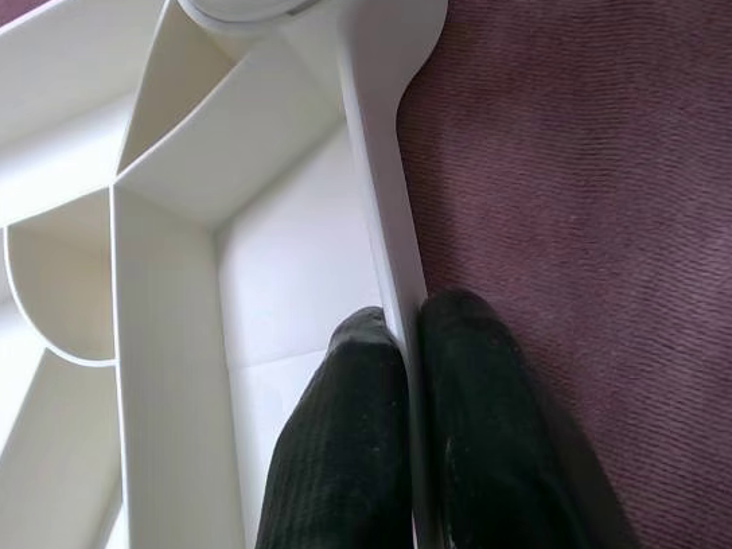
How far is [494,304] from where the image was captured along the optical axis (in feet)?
0.360

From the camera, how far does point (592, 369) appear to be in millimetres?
99

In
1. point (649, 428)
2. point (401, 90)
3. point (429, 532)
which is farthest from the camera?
point (401, 90)

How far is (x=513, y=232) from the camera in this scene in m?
0.112

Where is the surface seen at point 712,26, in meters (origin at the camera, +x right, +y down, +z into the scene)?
(0.066, -0.047, 0.105)

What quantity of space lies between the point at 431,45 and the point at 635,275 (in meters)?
0.065

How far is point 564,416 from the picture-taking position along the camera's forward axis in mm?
64

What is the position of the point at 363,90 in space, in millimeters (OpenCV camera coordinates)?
(0, -34, 101)

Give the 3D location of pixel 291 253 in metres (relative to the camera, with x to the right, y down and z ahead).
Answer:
(-0.019, -0.005, 0.137)

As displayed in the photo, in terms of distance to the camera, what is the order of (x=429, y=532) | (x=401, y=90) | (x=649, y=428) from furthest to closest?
(x=401, y=90), (x=649, y=428), (x=429, y=532)

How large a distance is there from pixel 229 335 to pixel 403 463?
88 mm

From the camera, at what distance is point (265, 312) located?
0.138 meters

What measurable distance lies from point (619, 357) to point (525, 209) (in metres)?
0.034

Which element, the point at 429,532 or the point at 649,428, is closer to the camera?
the point at 429,532

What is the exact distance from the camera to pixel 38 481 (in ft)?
0.469

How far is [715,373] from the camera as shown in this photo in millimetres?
91

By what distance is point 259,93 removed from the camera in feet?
0.387

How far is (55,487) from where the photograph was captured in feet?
0.474

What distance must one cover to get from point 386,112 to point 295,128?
1.08 inches

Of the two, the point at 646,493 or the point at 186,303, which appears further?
the point at 186,303

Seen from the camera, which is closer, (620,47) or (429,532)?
(429,532)

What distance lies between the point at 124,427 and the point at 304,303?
4.7 cm

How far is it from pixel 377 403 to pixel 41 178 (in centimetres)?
18.3
